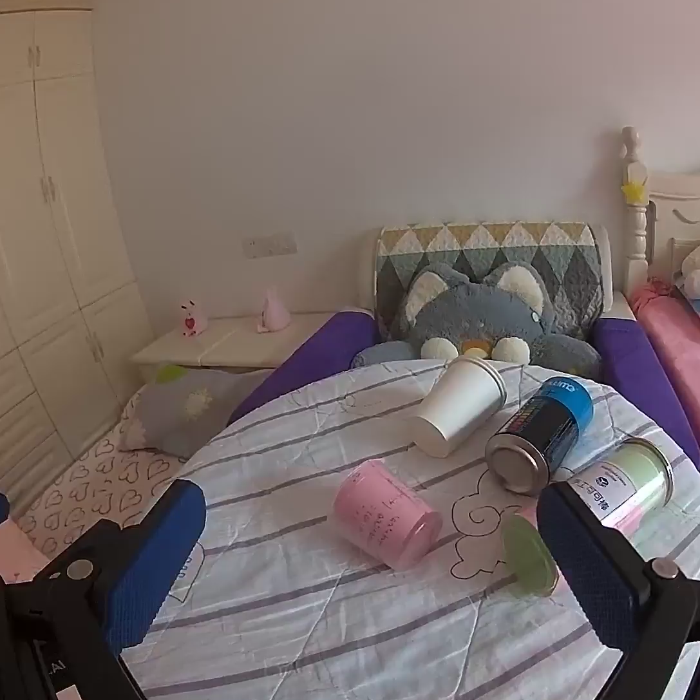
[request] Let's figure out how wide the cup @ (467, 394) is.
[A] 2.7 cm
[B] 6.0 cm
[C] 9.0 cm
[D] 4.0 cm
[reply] B
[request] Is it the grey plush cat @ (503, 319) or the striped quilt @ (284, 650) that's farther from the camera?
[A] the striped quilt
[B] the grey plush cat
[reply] B
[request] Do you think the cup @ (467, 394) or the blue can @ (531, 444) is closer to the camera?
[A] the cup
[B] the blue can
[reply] B
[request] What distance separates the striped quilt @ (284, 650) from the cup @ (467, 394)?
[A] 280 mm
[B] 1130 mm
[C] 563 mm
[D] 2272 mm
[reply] A
